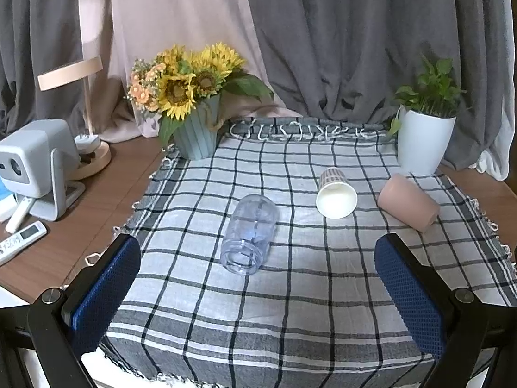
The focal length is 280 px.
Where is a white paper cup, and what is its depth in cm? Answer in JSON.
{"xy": [336, 195], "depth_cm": 47.1}
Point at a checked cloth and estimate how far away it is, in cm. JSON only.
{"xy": [315, 324], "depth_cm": 30.5}
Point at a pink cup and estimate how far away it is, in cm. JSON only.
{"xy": [400, 197], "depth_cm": 44.3}
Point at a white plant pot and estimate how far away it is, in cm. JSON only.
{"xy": [423, 136], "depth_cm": 53.6}
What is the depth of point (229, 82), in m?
0.674
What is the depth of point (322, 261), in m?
0.401
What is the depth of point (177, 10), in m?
0.643
